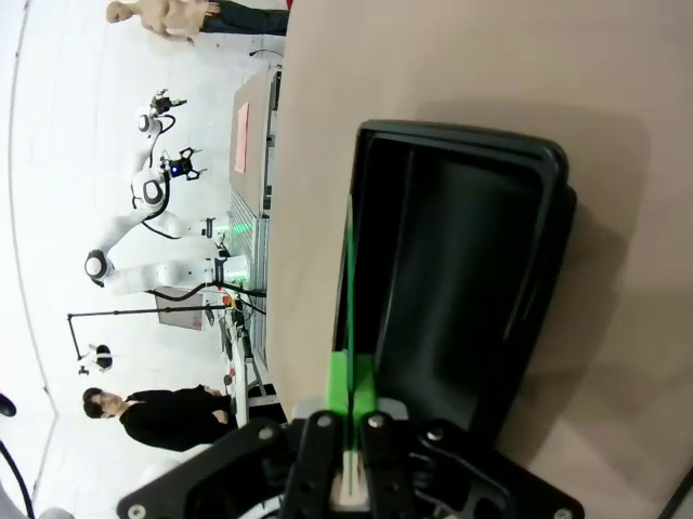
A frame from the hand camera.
Input: How far does the point at (x=62, y=211) lie from the point of view of this shot, in feet?
Output: 8.1 ft.
Input: Tell me if the ESD tray @ (x=476, y=270) is nearer to the camera than 1 ft.
Output: Yes.
Input: how far the ESD tray @ (x=476, y=270) from the point at (x=86, y=355)
I need it in feet.
Output: 8.3 ft.
Input: Is it the point at (x=86, y=355) or the point at (x=70, y=360) that's farther from the camera?
Output: The point at (x=70, y=360).
Input: Looking at this photo, what's the depth of the point at (x=113, y=41), in feet?
Output: 7.2 ft.
